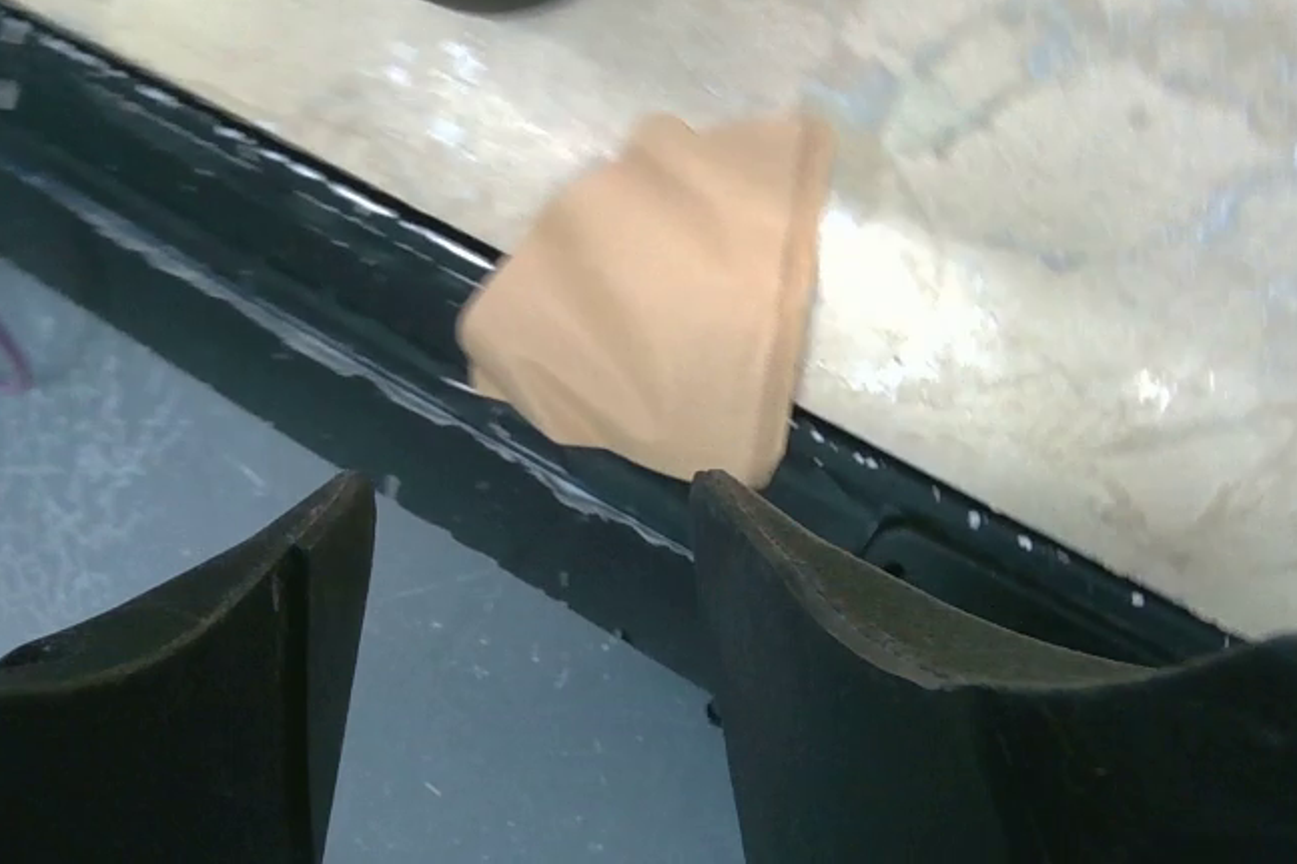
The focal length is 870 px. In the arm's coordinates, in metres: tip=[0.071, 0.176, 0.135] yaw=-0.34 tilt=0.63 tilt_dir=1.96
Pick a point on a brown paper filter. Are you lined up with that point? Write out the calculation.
Brown paper filter: pixel (632, 327)
Going straight down, the gripper lands at: (732, 270)
Gap right in the image ≈ -0.028 m
Gap up in the image ≈ -0.022 m
Image right, in the arm's axes = (cos(yaw), sin(yaw)) = (cos(-0.34), sin(-0.34)) = (0.943, -0.333)
Image up, in the arm's axes = (-sin(yaw), cos(yaw)) = (0.333, 0.943)
Move = gap right * image right + gap up * image up = -0.028 * (0.943, -0.333) + (-0.022) * (0.333, 0.943) = (-0.034, -0.011) m
Goal = tip + move = (0.071, 0.176) + (-0.034, -0.011) = (0.037, 0.165) m
Distance to move = sqrt((-0.034)^2 + (-0.011)^2) = 0.036 m
Lined up (within 0.02 m)? 0.036 >= 0.02, so no
